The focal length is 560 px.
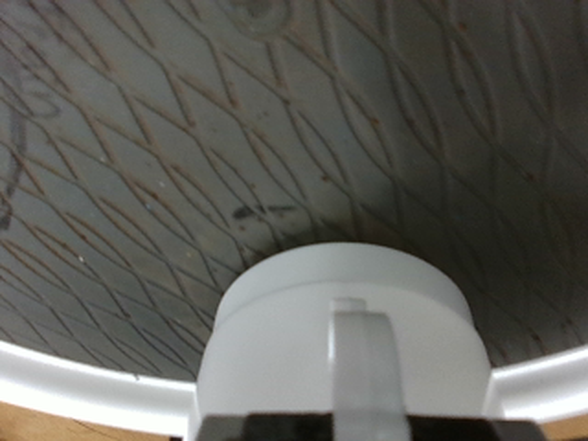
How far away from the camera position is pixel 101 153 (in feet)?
0.373

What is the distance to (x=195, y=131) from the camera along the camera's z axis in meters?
0.108

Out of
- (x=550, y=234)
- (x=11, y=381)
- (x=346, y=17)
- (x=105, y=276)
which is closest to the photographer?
(x=346, y=17)

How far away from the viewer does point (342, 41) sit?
93mm

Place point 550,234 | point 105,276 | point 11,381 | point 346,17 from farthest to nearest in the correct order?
point 11,381, point 105,276, point 550,234, point 346,17

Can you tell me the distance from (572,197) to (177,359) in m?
0.116

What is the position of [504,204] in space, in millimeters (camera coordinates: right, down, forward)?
(41, -3, 116)

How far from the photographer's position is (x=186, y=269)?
0.455 feet

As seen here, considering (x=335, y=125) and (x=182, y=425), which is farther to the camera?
(x=182, y=425)

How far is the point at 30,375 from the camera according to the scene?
16.7cm

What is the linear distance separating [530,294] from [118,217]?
3.88 inches

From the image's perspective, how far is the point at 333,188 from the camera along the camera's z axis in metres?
0.117

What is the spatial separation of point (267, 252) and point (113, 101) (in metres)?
0.049

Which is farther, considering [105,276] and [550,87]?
[105,276]

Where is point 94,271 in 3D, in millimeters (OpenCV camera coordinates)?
(-52, 13, 141)

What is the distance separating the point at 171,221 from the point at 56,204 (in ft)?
0.082

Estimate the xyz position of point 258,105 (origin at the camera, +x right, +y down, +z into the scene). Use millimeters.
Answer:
(-8, -21, 103)

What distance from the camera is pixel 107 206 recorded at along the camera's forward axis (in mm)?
125

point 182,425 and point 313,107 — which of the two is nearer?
point 313,107

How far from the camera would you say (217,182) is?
0.386 ft

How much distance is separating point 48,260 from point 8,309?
0.090ft

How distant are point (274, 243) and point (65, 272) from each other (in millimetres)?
55

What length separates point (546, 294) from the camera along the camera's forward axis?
0.447 feet
